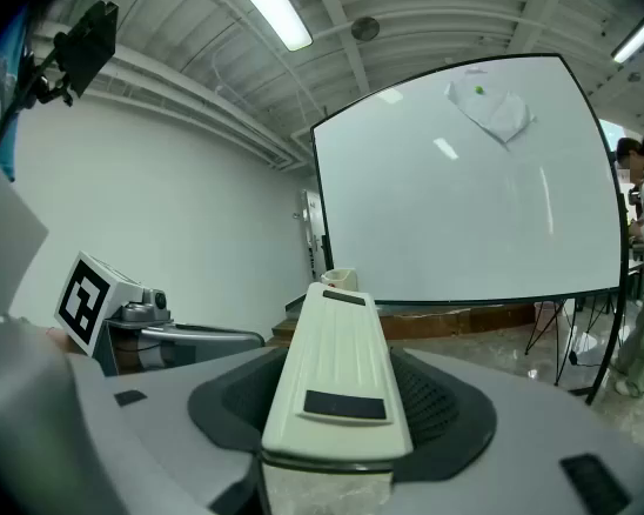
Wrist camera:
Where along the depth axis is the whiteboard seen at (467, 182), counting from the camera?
45 cm
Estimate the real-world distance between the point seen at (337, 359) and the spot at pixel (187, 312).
188 cm
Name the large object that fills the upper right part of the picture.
A whiteboard
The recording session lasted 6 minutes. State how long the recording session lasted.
The recording session lasted 6 minutes.
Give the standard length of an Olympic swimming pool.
An Olympic swimming pool is 50 metres long.
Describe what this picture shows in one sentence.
A wide-angle view from a gripper shows a pale, ridged piece in front, a large board on a stand, a cube with a black-and-white marker, and a white ceiling with pipes and lights.
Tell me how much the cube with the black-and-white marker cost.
I can't tell the cube's price from a photo.
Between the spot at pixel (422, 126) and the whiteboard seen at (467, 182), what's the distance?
27 cm
